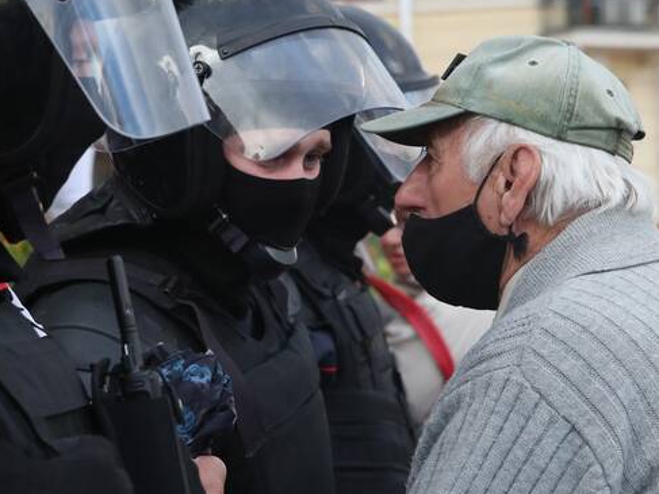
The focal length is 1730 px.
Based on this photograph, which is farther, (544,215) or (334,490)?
(334,490)

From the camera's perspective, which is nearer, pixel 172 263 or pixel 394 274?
pixel 172 263

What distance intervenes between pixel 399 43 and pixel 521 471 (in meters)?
2.91

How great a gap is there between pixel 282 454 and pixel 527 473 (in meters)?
0.70

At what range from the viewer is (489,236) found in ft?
8.34

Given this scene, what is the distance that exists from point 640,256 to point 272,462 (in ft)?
2.34

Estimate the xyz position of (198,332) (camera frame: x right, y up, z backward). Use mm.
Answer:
(-213, -139, -2804)

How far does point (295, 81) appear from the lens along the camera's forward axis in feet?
10.2

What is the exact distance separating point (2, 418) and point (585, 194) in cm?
95

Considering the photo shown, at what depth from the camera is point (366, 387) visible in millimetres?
3528

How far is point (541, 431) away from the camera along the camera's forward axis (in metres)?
2.17

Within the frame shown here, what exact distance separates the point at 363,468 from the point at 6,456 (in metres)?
1.53

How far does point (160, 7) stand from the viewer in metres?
2.25

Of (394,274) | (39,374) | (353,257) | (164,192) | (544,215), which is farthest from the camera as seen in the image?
(394,274)

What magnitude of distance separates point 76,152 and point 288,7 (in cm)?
108

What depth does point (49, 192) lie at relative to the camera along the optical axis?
87.5 inches

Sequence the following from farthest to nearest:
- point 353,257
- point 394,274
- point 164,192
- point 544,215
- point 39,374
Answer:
point 394,274
point 353,257
point 164,192
point 544,215
point 39,374

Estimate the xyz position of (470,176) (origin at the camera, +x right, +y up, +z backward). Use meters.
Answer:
(0.20, 0.10, -2.53)

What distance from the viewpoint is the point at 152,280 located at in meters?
2.81

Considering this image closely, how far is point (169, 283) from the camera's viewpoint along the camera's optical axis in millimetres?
2823

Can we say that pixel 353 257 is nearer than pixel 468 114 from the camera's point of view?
No

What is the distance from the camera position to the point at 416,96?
15.1 ft

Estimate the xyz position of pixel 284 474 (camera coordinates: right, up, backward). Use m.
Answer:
(-0.07, -0.37, -2.78)
